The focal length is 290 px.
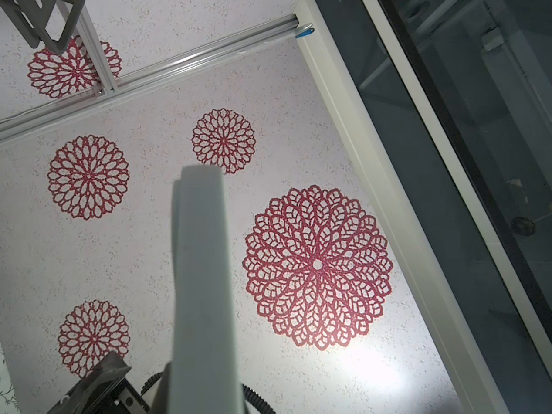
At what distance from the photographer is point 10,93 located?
53.1 cm

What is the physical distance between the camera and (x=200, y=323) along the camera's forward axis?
60mm

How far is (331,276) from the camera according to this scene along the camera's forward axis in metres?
0.806

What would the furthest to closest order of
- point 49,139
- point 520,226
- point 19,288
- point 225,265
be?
1. point 520,226
2. point 49,139
3. point 19,288
4. point 225,265

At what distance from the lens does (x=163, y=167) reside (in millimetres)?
713

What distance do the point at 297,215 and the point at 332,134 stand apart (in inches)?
9.16

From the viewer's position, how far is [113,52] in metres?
0.593

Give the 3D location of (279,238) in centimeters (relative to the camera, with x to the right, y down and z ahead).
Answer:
(0.2, 7.5, 77.9)

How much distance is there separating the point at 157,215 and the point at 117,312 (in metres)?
0.241

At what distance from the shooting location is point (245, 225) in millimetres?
756

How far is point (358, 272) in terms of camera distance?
0.829 m

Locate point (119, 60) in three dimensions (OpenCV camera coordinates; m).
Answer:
(-0.366, -0.327, 0.629)

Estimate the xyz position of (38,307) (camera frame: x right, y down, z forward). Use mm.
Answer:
(-558, 226, 579)

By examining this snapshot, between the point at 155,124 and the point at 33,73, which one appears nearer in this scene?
the point at 33,73

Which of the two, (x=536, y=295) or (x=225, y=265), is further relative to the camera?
(x=536, y=295)

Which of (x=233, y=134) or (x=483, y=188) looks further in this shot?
(x=483, y=188)

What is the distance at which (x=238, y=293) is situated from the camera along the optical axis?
0.729m

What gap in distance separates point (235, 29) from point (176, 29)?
175mm

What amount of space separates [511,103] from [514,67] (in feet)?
0.616

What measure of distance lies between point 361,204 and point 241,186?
1.053 ft

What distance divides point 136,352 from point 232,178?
46.6 cm

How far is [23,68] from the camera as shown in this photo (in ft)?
1.639

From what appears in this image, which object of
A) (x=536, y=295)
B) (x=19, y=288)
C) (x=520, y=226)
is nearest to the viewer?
(x=19, y=288)
